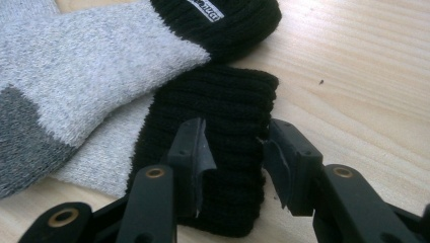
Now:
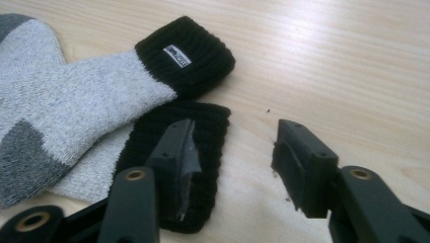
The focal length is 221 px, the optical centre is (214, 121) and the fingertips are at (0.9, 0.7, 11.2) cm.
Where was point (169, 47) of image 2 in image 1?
out of view
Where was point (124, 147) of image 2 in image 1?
[143, 124]
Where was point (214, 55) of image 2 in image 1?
[257, 6]
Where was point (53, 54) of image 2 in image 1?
[44, 2]
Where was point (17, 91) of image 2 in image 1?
[0, 48]
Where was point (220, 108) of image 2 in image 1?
[269, 76]
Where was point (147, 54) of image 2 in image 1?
[166, 4]
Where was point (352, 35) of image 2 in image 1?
out of view
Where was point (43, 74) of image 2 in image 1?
[32, 26]
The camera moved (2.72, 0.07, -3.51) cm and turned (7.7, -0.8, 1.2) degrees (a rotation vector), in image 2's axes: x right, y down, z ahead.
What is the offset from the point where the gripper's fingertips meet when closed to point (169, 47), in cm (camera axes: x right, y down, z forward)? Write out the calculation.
Same point in image 1: out of view, so can't triangulate
Estimated depth: about 19.7 cm
Right of the camera = (x - centre x) * depth / focal length = (169 - 214) * 19.7 / 221 = -4.0 cm
Down from the camera = (y - centre y) * depth / focal length = (47 - 121) * 19.7 / 221 = -6.6 cm
From the fingertips = (right, down, depth) - fingertips = (-4.0, -6.6, 19.7) - (0.9, 0.7, 11.2) = (-4.9, -7.3, 8.5) cm
Between the fingers? no
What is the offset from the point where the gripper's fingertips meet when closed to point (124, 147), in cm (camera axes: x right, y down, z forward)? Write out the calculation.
Same point in image 1: (143, 124)
Lens distortion: small
Without the rotation = (143, 124) rotated by (-7.7, 0.8, -1.2) degrees = (146, 155)
Shift in x = 146 - 124 = 22 px
Pixels from centre = 146 - 214 = -68 px
Depth = (focal length * move right - pixels from centre * move ahead) / shift = (221 * 2.72 - (-68) * (-3.51)) / 22 = (601.12 - 238.68) / 22 = 362.44 / 22 = 16.5 cm
Right of the camera = (x - centre x) * depth / focal length = (124 - 214) * 16.5 / 221 = -6.7 cm
Down from the camera = (y - centre y) * depth / focal length = (147 - 121) * 16.5 / 221 = 1.9 cm
From the fingertips = (right, down, depth) - fingertips = (-6.7, 1.9, 16.5) - (0.9, 0.7, 11.2) = (-7.6, 1.2, 5.3) cm
Between the fingers? no
